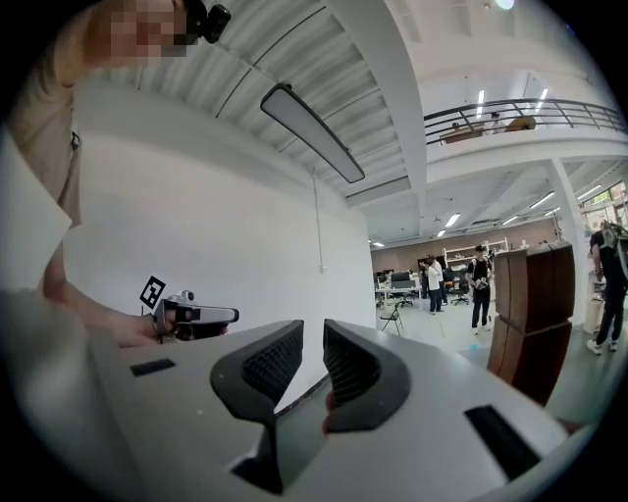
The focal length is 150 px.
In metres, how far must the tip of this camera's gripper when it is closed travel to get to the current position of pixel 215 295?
0.955

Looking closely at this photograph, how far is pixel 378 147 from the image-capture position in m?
1.453

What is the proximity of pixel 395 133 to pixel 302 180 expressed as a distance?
119.6 cm

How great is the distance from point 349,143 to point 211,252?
168.2 cm

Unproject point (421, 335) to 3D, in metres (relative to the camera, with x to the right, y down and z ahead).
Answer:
(2.329, 1.888, 2.535)

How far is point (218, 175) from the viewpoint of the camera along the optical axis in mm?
909

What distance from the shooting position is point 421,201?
247.8 cm

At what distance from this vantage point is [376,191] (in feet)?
7.696

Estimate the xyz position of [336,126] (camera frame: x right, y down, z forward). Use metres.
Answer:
(0.212, -1.197, 1.199)

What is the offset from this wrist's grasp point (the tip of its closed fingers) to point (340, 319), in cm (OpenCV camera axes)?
(35.0, 88.5, 175.3)

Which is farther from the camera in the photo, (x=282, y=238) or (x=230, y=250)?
(x=282, y=238)

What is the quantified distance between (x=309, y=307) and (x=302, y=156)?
1701 millimetres

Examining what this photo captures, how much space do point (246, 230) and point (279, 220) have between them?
352mm

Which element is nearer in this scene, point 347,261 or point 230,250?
point 230,250

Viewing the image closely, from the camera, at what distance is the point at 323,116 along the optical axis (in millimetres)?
1055

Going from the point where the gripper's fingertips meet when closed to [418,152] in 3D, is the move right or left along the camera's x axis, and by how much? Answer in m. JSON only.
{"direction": "right", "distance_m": 1.085}

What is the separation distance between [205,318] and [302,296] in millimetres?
1251

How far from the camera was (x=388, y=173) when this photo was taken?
195.1 cm

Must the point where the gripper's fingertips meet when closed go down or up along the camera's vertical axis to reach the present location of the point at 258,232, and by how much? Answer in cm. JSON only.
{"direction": "up", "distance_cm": 18.3}

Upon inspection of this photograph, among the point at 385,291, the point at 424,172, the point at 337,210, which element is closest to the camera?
the point at 424,172

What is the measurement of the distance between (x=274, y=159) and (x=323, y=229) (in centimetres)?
100.6

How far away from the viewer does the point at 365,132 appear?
1263mm

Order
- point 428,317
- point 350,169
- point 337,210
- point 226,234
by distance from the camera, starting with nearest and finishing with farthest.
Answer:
point 226,234
point 350,169
point 337,210
point 428,317

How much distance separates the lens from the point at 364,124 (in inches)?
45.15

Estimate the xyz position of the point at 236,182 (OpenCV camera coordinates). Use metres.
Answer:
(-0.607, -0.522, 1.029)

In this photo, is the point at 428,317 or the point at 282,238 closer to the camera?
the point at 282,238

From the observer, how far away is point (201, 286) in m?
0.747
